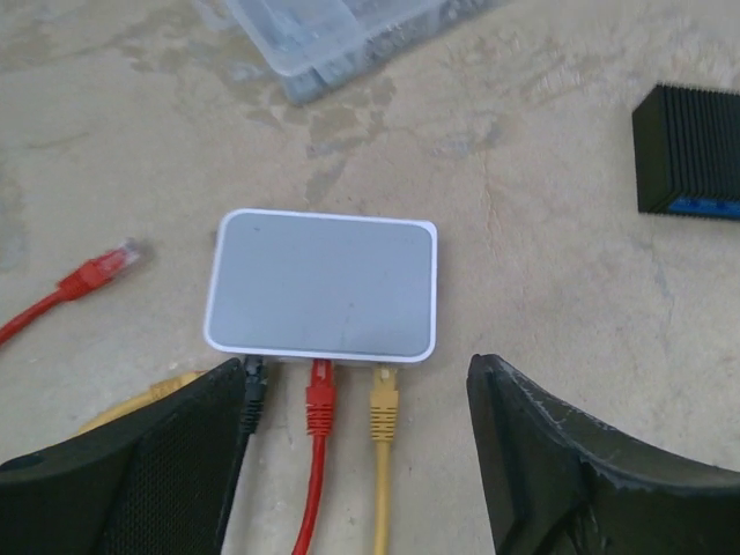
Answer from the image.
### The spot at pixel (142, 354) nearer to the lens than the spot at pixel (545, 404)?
no

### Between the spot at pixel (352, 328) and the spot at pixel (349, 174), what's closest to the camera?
the spot at pixel (352, 328)

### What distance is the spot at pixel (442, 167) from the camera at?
10.9 inches

